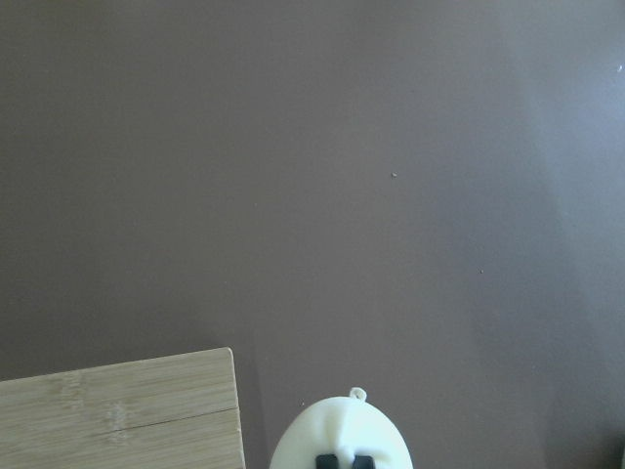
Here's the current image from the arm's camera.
Input: Is it the spot at pixel x=296, y=102 or the spot at pixel x=62, y=439 that's closer to the camera?
Output: The spot at pixel x=62, y=439
Input: Is it the spot at pixel x=116, y=268 or the spot at pixel x=427, y=192 that's closer to the camera?
Output: The spot at pixel x=116, y=268
Input: Estimate, in the real 3D scene, the distance from the spot at pixel x=62, y=439 to the spot at pixel x=157, y=71.
Output: 0.236 meters
Input: the camera and the spot at pixel x=588, y=360 less than 0.2 meters apart?
Output: No
